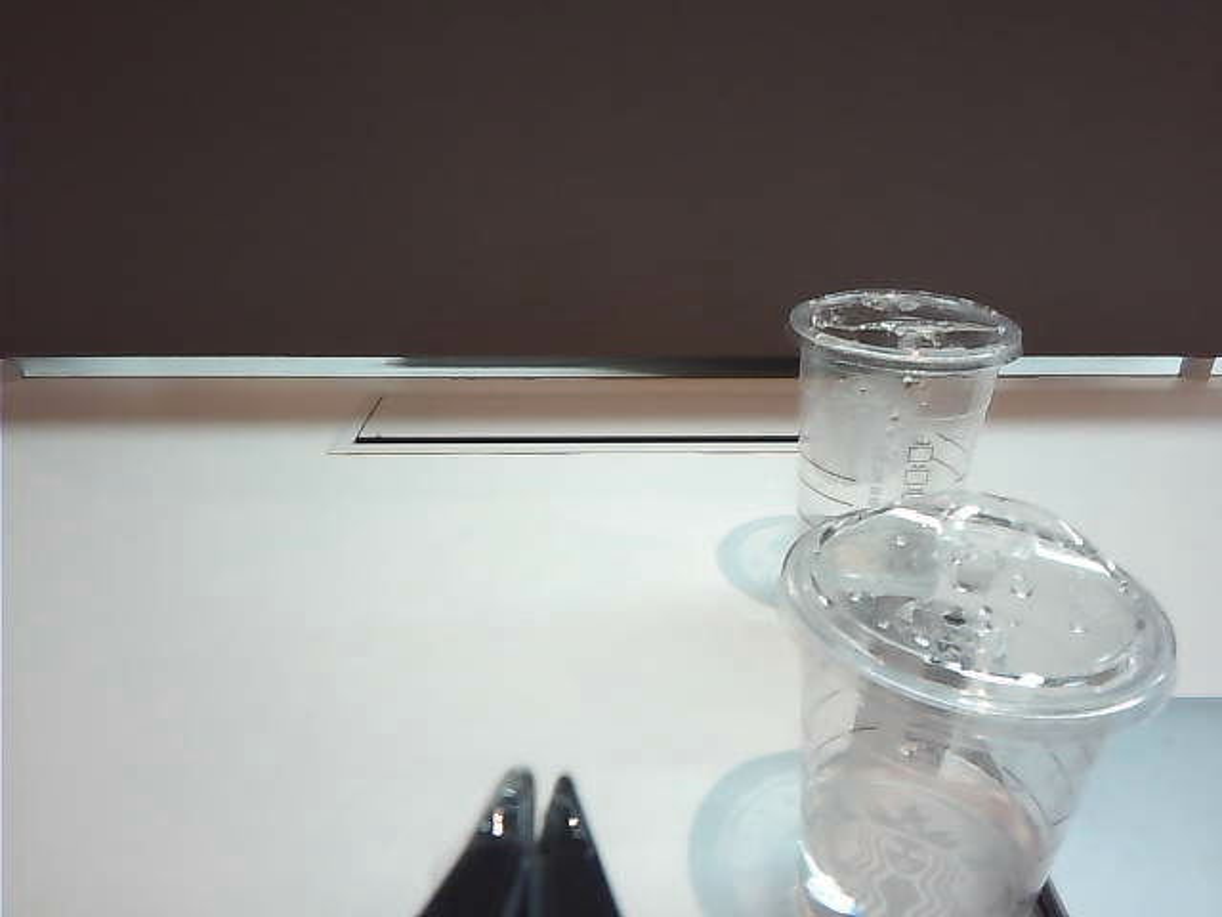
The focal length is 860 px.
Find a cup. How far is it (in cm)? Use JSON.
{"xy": [902, 363], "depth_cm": 33.6}
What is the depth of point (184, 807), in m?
0.319
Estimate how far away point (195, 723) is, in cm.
35.8
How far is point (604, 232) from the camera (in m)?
0.662
